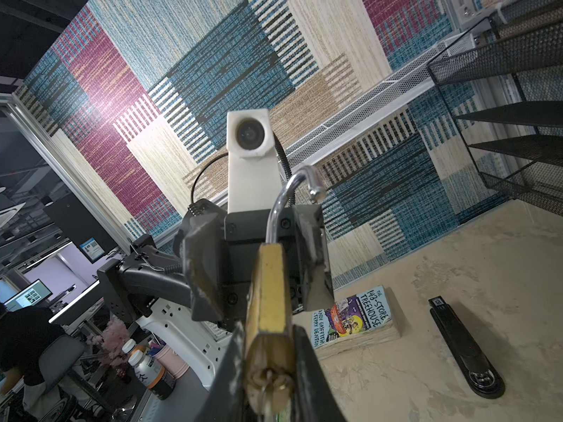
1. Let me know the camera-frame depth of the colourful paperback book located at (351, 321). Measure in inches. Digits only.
21.8
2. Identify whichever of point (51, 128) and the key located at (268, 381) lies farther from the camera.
point (51, 128)
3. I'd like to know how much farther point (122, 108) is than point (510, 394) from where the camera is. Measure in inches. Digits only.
10.7
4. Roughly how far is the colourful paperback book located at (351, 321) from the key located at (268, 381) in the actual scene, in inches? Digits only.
21.6
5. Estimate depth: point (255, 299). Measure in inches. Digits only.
3.5
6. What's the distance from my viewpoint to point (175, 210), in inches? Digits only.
27.8
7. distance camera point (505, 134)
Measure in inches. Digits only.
23.4
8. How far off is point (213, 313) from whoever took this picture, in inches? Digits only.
5.4
